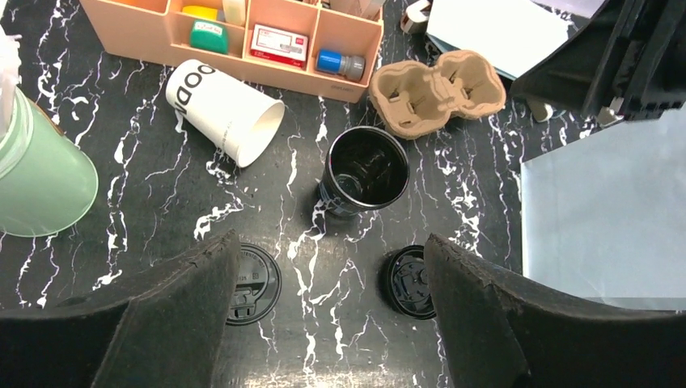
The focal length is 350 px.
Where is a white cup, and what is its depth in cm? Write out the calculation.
Location: (232, 112)
Opposite edges: (182, 64), (269, 142)
Span in pixels = √((269 − 182)² + (142 − 64)²) = 117 px
Real span ≈ 12.8 cm
Depth = focal length × real span / span in pixels = 350 × 12.8 / 117 = 38.3 cm
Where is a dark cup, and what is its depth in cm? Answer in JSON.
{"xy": [365, 178], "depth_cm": 43.6}
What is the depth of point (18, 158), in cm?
24.8
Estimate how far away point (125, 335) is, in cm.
7.0
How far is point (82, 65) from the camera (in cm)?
40.9
